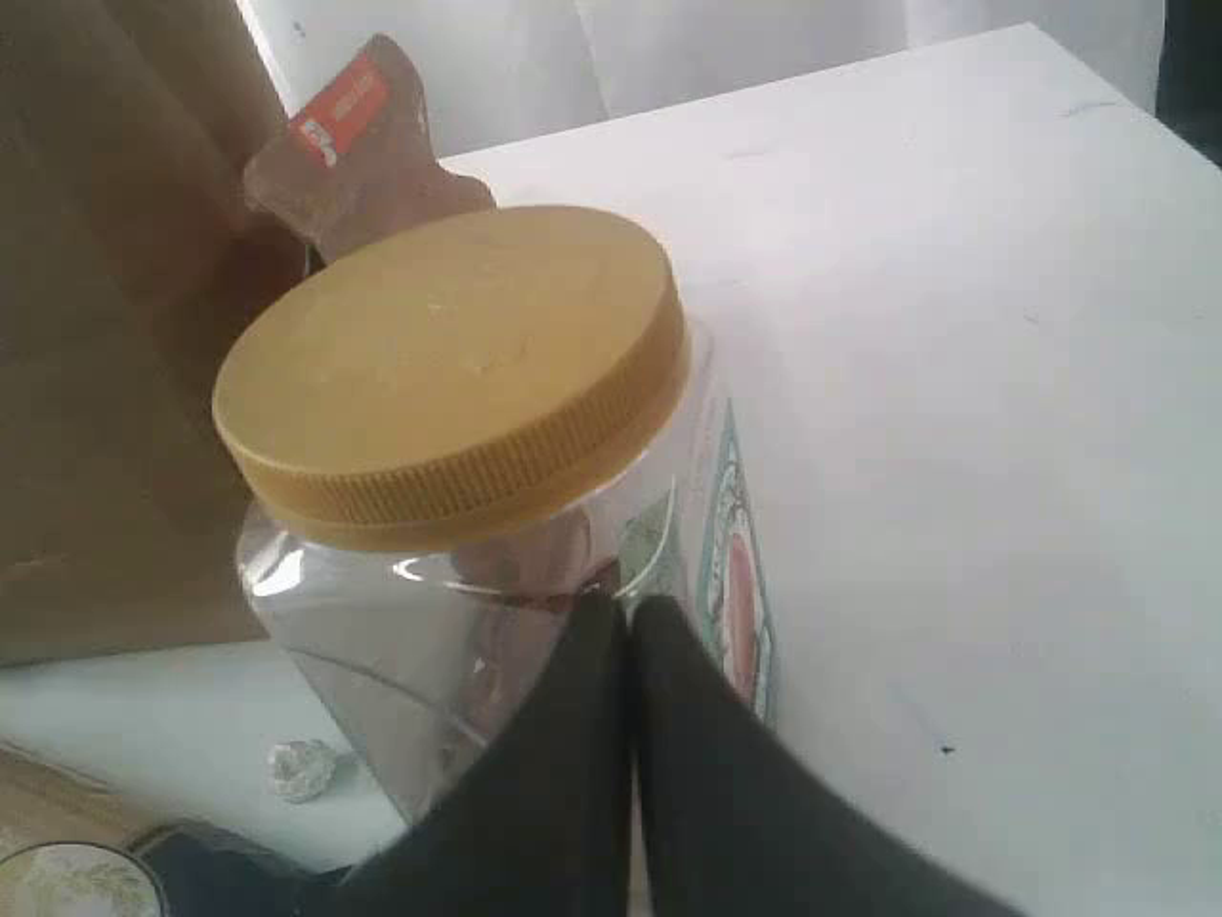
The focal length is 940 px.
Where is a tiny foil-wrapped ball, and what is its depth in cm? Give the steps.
Location: (298, 770)
Edge pixels: (270, 770), (335, 770)
Size in pixels = 335 - 270 = 65 px
Physical size ~ 2.2 cm
Depth = focal length * physical size / size in pixels = 940 * 2.2 / 65 = 31.8 cm
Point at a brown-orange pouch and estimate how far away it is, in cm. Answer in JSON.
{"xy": [354, 144], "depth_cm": 26.9}
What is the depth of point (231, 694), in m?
0.35
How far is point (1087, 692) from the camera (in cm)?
29.2
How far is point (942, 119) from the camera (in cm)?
65.7
